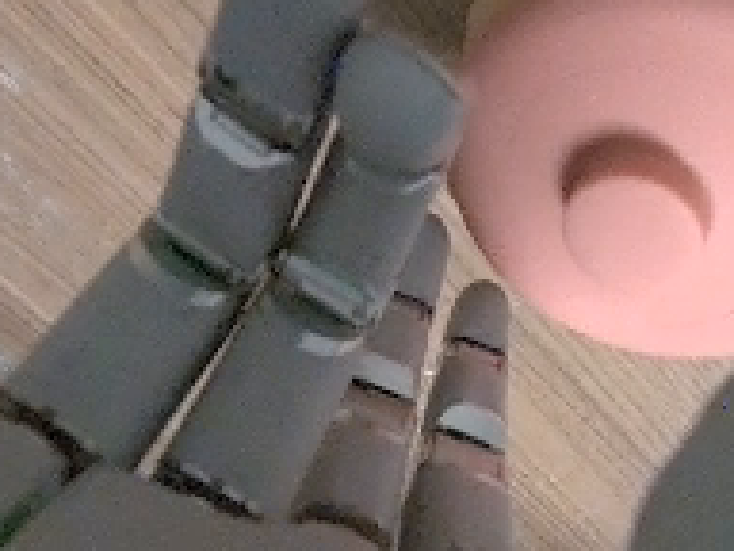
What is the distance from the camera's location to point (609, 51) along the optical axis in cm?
14.5

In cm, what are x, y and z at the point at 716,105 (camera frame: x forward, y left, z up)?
(14.1, -5.9, 2.6)

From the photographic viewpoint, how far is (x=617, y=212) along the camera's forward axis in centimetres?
15.5

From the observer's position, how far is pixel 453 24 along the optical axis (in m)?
0.197

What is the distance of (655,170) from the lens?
5.87 inches

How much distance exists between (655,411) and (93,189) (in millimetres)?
201

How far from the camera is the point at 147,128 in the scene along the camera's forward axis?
27.0 cm

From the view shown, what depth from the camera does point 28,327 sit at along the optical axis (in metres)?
0.403

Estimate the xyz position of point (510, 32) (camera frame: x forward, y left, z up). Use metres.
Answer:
(0.154, -0.026, 0.040)

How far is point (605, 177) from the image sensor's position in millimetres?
152

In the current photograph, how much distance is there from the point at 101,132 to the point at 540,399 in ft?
0.532

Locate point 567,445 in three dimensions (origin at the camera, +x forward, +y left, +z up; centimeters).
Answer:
(28.3, -6.9, -5.4)

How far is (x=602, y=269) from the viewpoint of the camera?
0.540 feet

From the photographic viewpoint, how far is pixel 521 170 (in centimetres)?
16.6
